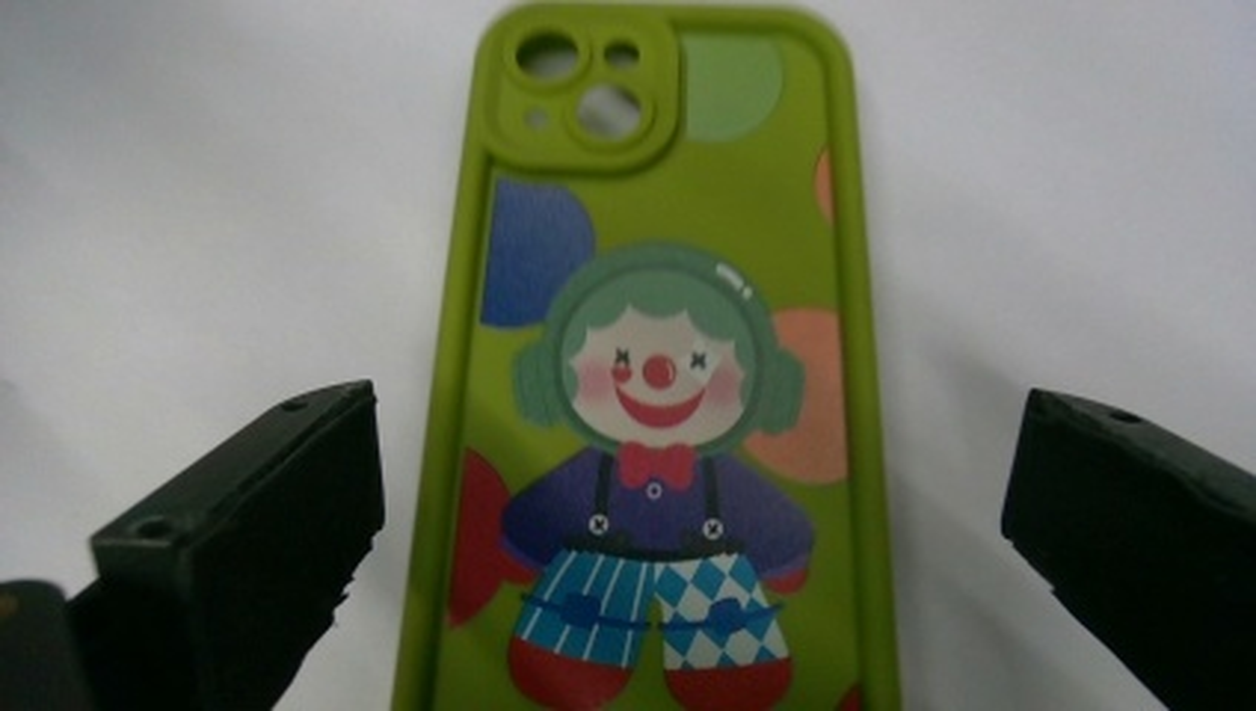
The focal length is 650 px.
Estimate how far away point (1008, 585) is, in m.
0.108
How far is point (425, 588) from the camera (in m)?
0.101
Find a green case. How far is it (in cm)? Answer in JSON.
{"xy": [653, 555], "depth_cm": 10.1}
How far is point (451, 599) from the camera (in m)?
0.100
